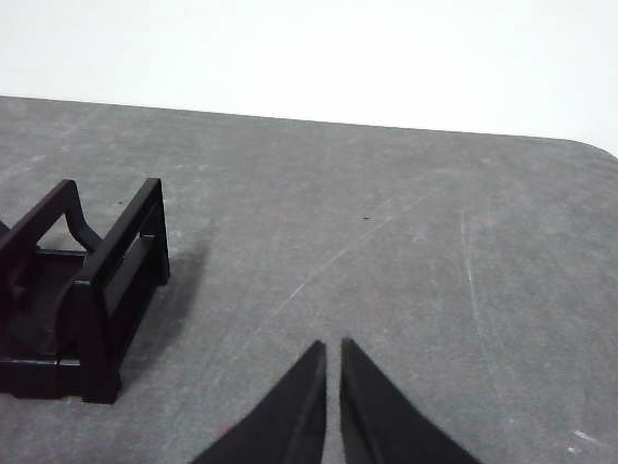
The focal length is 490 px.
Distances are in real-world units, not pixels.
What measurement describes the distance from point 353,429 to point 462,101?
670mm

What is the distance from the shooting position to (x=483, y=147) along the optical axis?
0.672 metres

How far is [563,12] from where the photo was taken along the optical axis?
63.1 centimetres

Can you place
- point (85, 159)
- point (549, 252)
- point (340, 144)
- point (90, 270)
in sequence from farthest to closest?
1. point (340, 144)
2. point (85, 159)
3. point (549, 252)
4. point (90, 270)

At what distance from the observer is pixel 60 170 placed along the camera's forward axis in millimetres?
502

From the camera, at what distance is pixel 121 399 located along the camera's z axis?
0.869 feet

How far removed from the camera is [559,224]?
0.480m

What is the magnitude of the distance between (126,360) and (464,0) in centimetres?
59.2

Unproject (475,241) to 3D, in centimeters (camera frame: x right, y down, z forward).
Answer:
(15.2, 0.8, 43.9)

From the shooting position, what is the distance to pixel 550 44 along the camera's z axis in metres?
0.651

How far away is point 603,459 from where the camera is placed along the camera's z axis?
248 mm

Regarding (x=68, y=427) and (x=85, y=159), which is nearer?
(x=68, y=427)

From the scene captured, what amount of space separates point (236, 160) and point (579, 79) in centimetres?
48.9

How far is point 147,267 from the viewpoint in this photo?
0.324 m

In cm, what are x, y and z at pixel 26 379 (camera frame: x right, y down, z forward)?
(-14.5, 7.6, 25.8)

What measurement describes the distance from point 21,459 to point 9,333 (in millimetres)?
60

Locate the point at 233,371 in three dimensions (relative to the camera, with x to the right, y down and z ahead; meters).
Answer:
(-0.044, 0.081, 0.286)

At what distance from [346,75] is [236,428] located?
65.1cm

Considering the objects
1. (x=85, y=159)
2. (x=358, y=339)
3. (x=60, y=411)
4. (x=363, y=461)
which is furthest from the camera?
(x=85, y=159)

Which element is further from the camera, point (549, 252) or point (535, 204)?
point (535, 204)

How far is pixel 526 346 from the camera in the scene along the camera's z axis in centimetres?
32.0

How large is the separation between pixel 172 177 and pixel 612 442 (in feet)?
1.410

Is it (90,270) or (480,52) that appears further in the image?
(480,52)
